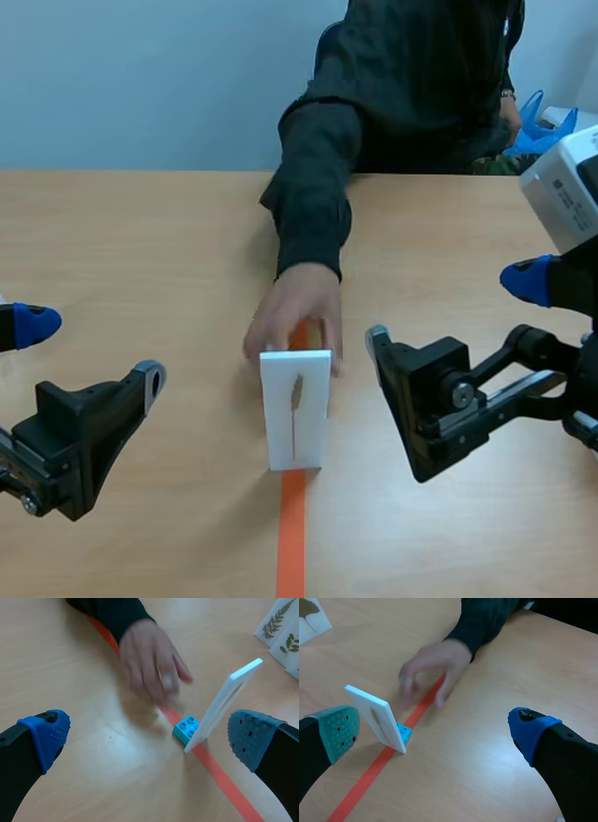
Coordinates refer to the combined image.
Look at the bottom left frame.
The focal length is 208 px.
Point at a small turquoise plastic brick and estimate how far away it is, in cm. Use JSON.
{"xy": [186, 728], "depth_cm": 28.1}
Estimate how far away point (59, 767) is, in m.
0.258
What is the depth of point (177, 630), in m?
0.426
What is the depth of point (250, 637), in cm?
43.5
